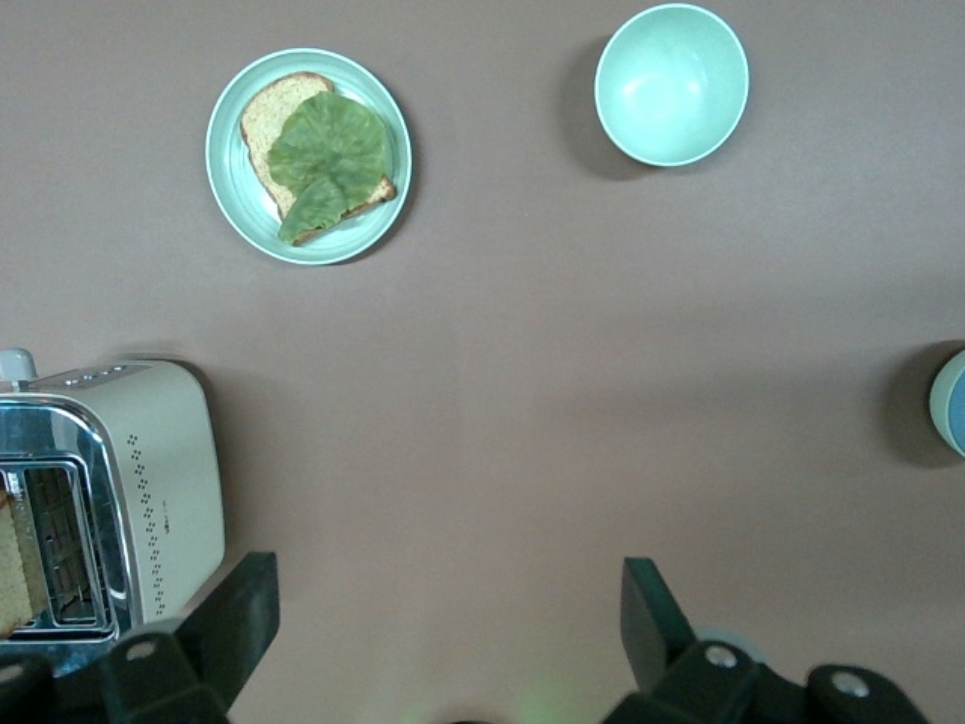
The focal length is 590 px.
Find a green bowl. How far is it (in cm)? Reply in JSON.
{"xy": [671, 71], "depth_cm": 54.9}
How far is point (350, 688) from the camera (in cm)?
69.3
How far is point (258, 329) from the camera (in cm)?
61.5
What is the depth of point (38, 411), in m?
0.45
